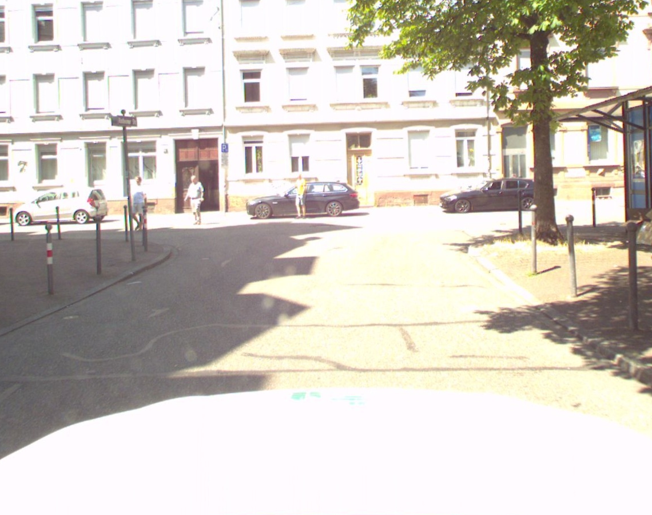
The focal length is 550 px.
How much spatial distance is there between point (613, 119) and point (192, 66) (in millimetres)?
20762

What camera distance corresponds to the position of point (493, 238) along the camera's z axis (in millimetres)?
12139

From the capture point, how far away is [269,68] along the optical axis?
27050 millimetres

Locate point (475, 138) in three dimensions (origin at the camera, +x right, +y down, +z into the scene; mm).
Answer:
(7518, -5907, 27323)

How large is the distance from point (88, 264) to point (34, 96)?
2147 centimetres

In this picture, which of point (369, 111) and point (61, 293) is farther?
point (369, 111)

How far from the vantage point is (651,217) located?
32.5 feet

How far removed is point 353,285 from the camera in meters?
8.20

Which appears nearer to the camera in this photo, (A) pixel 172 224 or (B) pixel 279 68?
(A) pixel 172 224

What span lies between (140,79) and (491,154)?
18187 mm

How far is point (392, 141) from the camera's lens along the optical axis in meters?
27.3

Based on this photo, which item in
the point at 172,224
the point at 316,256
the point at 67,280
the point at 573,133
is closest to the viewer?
the point at 67,280

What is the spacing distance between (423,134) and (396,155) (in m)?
1.76

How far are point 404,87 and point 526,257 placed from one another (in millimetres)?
19712

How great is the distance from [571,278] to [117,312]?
615 cm

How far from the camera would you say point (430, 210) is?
24710 mm

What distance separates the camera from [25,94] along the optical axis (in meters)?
27.8

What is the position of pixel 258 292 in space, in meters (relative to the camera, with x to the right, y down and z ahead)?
(-0.93, 0.46, 7.86)

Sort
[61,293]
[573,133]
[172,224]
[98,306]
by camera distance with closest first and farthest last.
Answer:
[98,306], [61,293], [172,224], [573,133]

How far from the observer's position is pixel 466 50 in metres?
12.0

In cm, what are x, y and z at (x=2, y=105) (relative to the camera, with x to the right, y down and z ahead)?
(-1689, -785, 2816)

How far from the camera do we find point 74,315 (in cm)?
716
